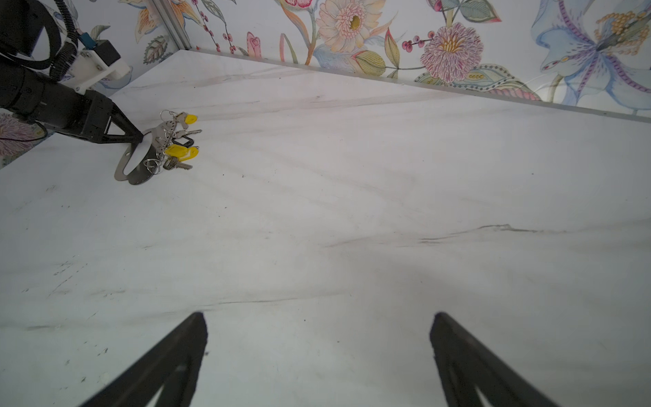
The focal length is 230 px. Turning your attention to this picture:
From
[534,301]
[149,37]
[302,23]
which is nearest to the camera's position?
[534,301]

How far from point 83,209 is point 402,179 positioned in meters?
0.47

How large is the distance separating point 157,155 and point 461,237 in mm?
469

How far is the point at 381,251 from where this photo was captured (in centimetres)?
25.7

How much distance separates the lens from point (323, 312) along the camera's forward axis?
231 mm

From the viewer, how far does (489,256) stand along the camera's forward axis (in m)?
0.24

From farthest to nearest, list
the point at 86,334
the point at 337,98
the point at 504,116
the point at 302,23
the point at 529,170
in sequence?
1. the point at 302,23
2. the point at 337,98
3. the point at 504,116
4. the point at 529,170
5. the point at 86,334

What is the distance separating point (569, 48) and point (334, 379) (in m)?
0.50

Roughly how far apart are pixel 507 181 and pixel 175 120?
1.796 ft

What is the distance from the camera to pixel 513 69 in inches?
14.79

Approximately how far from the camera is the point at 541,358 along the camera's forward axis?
0.645 feet

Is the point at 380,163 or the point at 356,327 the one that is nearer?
the point at 356,327

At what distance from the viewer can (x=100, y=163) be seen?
39.5 centimetres

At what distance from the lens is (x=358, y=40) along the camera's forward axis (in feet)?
1.46

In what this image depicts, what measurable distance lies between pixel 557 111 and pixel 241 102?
1.686ft

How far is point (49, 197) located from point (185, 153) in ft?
0.76

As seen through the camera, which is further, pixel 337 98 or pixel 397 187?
pixel 337 98

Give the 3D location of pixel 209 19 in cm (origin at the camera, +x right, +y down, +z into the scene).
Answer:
(-30.5, -45.1, 56.9)

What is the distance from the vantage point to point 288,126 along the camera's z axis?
1.270 feet

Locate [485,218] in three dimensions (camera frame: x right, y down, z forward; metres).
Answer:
(0.177, 0.015, 0.263)

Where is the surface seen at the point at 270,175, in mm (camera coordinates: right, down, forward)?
(-82, -39, 333)

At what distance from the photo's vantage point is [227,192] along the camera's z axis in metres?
0.33
